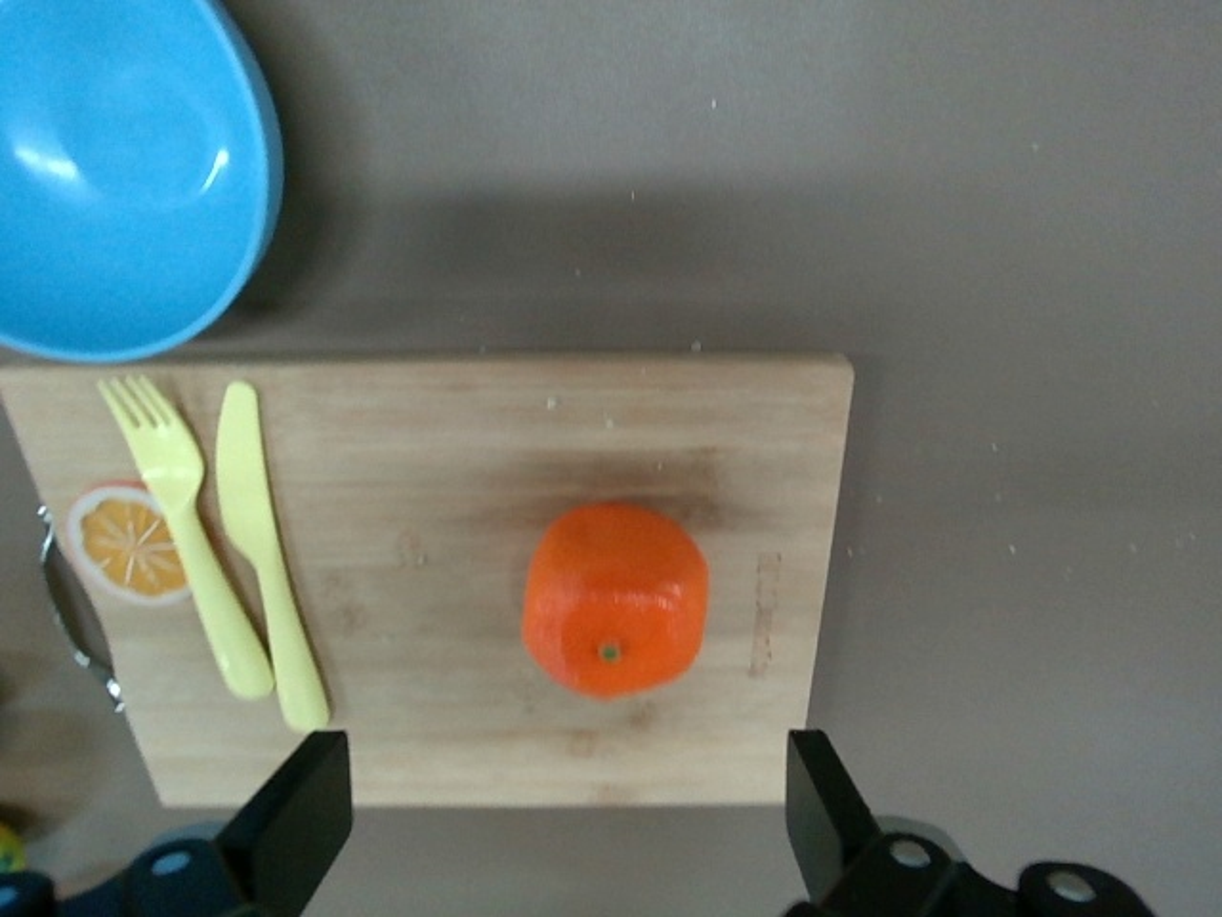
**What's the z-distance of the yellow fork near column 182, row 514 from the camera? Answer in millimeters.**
I'd say 298 mm.

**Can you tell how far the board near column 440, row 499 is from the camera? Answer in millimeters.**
304 mm from the camera.

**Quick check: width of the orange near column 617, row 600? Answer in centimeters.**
Around 6.9 cm, I'd say.

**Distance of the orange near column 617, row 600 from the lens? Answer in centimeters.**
Its depth is about 26.1 cm.

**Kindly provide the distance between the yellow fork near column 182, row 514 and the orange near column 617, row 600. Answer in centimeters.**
I get 18.2 cm.

